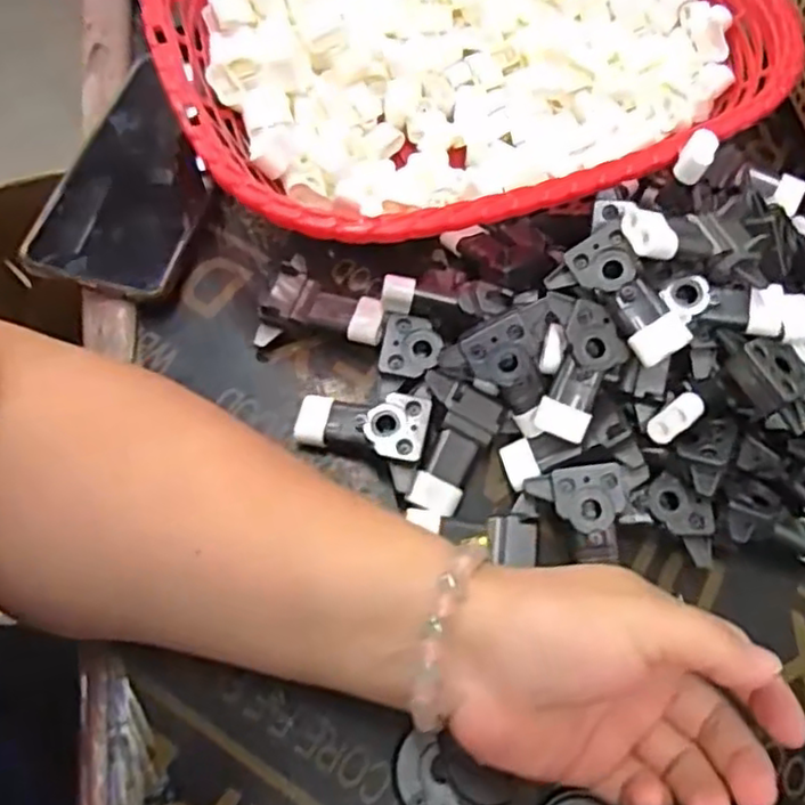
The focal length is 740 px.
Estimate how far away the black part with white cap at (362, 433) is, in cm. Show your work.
Edges: (298, 410), (428, 434)
Real span ≈ 6.7 cm
Span in pixels = √((428 - 298)² + (434 - 410)²) = 132 px
Distance = focal length · real span / span in pixels = 740 · 6.7 / 132 = 37.6 cm
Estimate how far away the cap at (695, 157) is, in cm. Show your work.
Edges: (712, 131), (678, 182)
Real span ≈ 3.1 cm
Span in pixels = √((712 - 678)² + (182 - 131)²) = 61 px
Distance = focal length · real span / span in pixels = 740 · 3.1 / 61 = 37.6 cm
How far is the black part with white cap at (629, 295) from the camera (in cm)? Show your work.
Edges: (586, 238), (669, 358)
Real span ≈ 7.0 cm
Span in pixels = √((669 - 586)² + (358 - 238)²) = 146 px
Distance = focal length · real span / span in pixels = 740 · 7.0 / 146 = 35.5 cm
